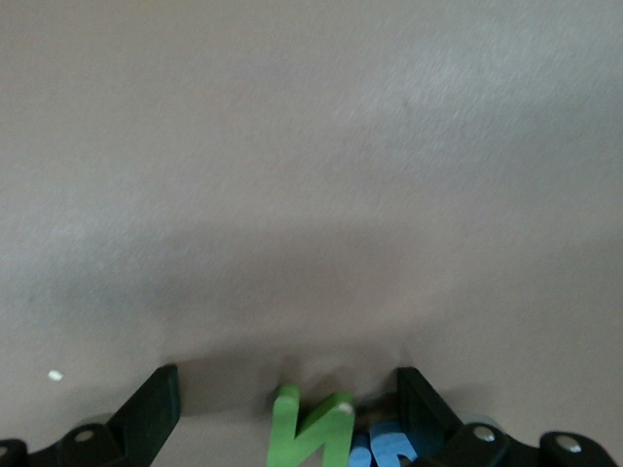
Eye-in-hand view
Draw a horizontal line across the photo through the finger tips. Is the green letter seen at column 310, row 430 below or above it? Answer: Below
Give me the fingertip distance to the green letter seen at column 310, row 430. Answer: Roughly 30 mm
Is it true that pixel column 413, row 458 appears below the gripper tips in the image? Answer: Yes
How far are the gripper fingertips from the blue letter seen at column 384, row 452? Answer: Roughly 50 mm
